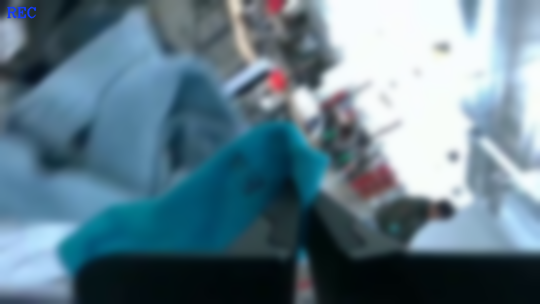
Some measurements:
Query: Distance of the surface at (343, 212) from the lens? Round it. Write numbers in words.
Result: Eight centimetres
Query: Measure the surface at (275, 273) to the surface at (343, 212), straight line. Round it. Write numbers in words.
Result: Five centimetres
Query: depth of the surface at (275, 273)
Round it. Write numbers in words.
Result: Three centimetres
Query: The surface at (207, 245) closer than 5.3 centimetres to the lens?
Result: No
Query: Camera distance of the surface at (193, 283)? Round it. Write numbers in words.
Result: Four centimetres
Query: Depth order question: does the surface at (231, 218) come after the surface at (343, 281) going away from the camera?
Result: Yes
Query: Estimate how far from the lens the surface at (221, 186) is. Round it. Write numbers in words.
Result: Twelve centimetres
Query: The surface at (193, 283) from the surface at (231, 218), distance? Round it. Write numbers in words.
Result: Eight centimetres
